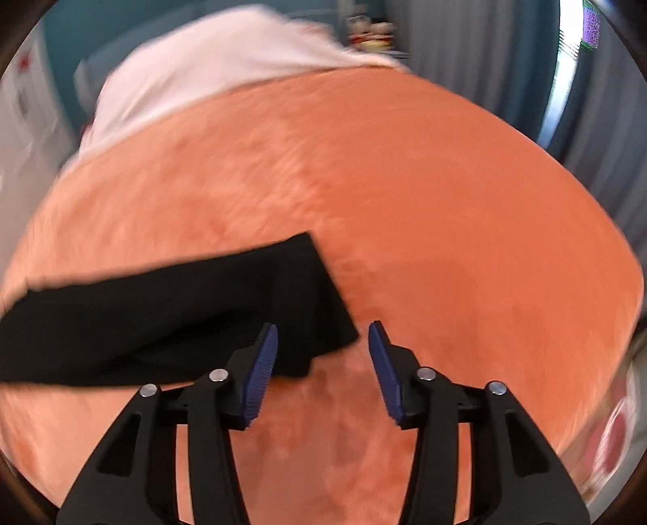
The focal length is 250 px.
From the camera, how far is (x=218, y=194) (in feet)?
1.06

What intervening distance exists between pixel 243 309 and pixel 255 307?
0.01m

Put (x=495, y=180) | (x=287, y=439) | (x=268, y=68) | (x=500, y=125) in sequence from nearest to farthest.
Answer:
1. (x=287, y=439)
2. (x=495, y=180)
3. (x=500, y=125)
4. (x=268, y=68)

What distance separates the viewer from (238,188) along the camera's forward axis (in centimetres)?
32.3

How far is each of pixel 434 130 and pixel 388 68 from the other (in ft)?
2.29

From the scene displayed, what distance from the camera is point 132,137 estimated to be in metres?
0.63

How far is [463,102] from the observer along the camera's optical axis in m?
0.51

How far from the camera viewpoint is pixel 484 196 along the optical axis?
0.28 metres

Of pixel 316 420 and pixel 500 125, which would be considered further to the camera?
pixel 500 125

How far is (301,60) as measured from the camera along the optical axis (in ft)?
2.37

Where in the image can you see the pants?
[169, 318]

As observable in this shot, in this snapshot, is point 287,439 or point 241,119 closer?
point 287,439

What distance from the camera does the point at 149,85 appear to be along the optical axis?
1.959ft

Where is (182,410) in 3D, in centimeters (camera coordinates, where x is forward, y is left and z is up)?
(6.1, 4.6, -4.8)

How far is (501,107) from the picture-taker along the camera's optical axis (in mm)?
748

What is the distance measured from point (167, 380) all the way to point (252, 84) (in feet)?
3.14

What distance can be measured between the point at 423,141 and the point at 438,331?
33.1 centimetres

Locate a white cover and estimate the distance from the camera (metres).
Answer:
(210, 69), 0.637 metres

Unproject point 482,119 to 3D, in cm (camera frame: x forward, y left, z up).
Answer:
(43.9, -39.8, 35.9)
